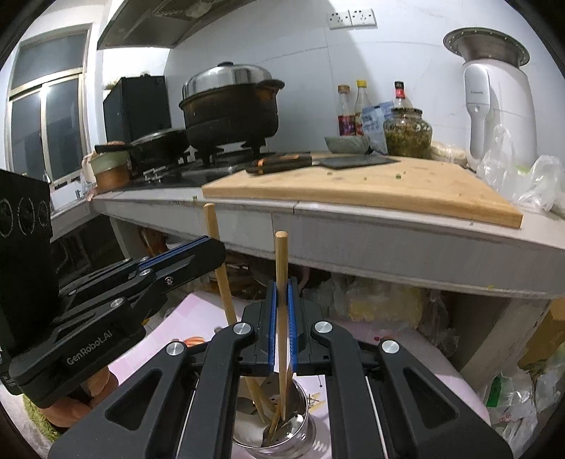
What's the depth of point column 302, row 386 in this frame?
a. 31.9 centimeters
b. 57.2 centimeters
c. 102.3 centimeters
a
For the log: distance between point column 302, row 386 and point column 299, row 324?
a. 33.7 centimeters
b. 113.6 centimeters
c. 75.8 centimeters
d. 50.5 centimeters
a
What distance separates point column 299, row 324 from the camera?
a. 17.1 centimeters
b. 8.3 centimeters
b
How much farther off is point column 288, row 74 than point column 401, row 339?
a. 113.0 centimeters
b. 60.0 centimeters
c. 31.9 centimeters
d. 212.8 centimeters
c
Does the camera see point column 396, row 209 at a greater distance than point column 196, row 255?
a. No
b. Yes
b
Distance of point column 196, row 255 relative to point column 288, row 74?
a. 121.4 centimeters
b. 85.0 centimeters
c. 173.3 centimeters
b
